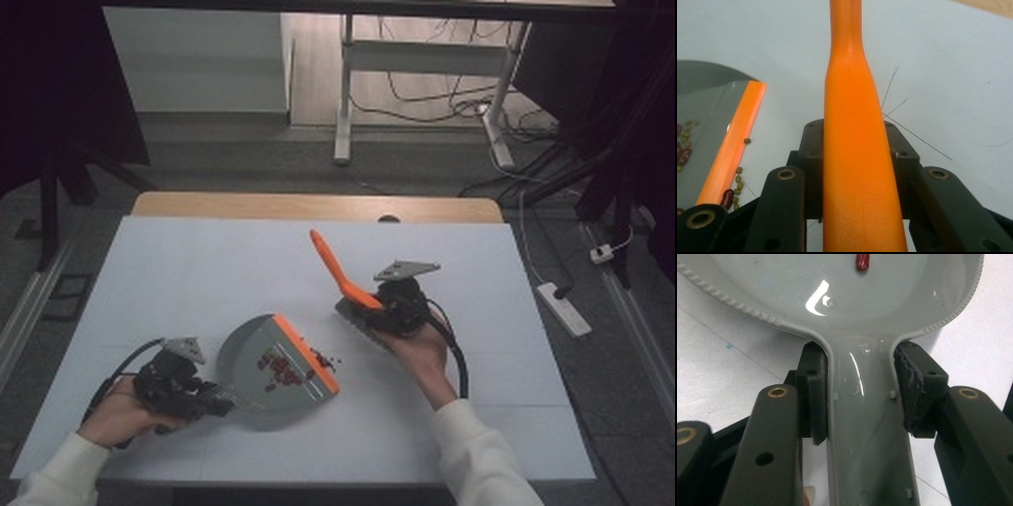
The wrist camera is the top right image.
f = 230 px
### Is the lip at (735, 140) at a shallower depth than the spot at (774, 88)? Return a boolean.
true

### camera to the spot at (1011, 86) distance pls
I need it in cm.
About 20.3 centimetres from the camera.

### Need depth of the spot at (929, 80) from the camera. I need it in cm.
21.1 centimetres, roughly.

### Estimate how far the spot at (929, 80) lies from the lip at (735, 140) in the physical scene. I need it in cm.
Around 17.5 centimetres, point to point.

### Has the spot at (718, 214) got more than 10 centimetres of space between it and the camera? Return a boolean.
false

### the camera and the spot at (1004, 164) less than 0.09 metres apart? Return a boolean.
false

